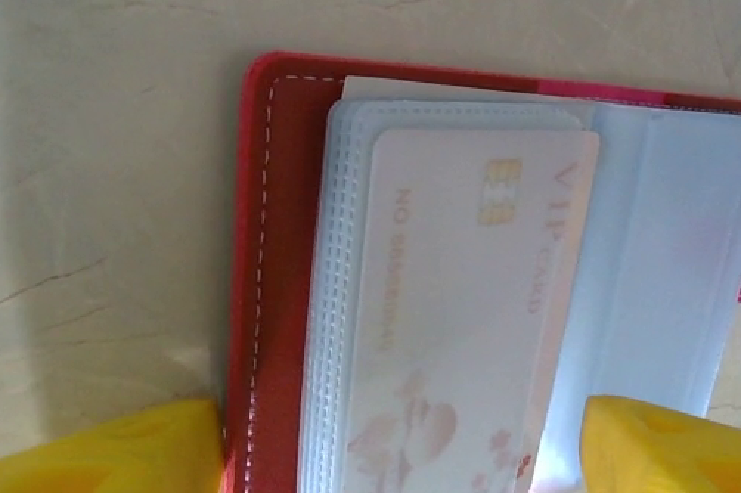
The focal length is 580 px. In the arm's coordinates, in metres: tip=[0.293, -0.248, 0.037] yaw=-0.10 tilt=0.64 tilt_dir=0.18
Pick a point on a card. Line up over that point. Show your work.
Card: at (464, 325)
Going straight down, the gripper lands at: (385, 414)
Offset right in the picture ≈ 0.017 m
Offset up in the picture ≈ 0.012 m
Picture right, in the arm's axes = (cos(yaw), sin(yaw)) = (cos(-0.10), sin(-0.10)) = (0.995, -0.100)
Picture up, in the arm's axes = (-sin(yaw), cos(yaw)) = (0.100, 0.995)
Move = offset right × picture right + offset up × picture up = 0.017 × (0.995, -0.100) + 0.012 × (0.100, 0.995) = (0.018, 0.010) m
Target = tip + move = (0.293, -0.248) + (0.018, 0.010) = (0.311, -0.238) m
Length of the move = √(0.018² + 0.010²) = 0.021 m
Lined up to begin with (within 0.02 m)? 0.021 ≥ 0.02, so no
